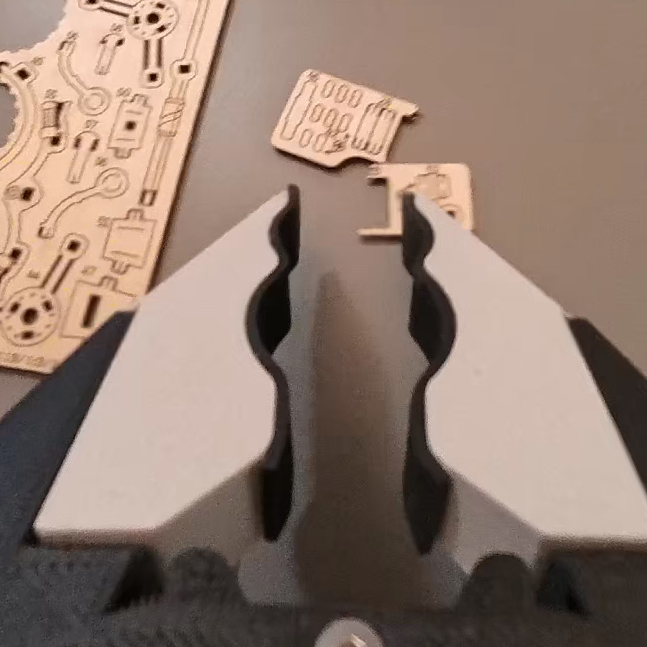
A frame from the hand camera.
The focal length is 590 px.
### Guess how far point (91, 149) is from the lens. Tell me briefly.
Somewhere near 17.6 cm.

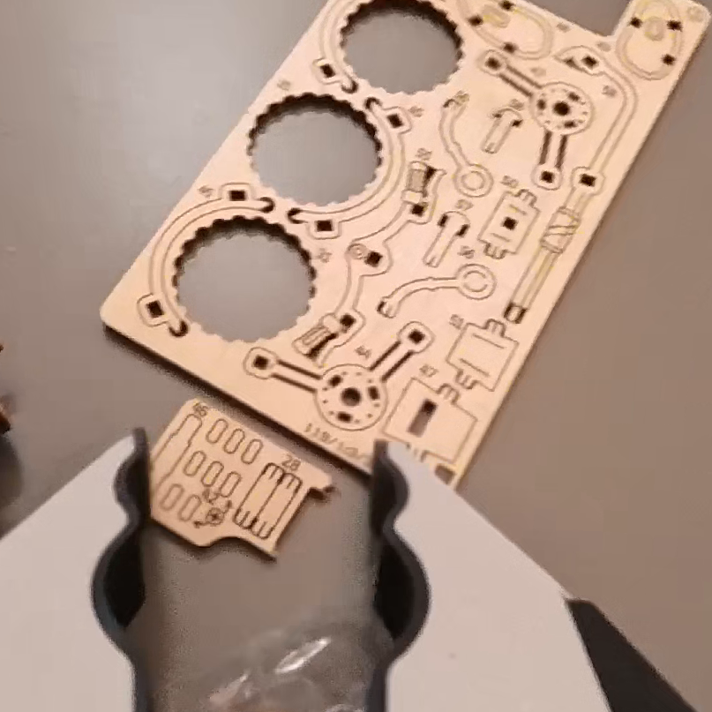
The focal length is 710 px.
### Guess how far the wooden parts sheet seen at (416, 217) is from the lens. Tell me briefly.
Somewhere near 18.9 cm.

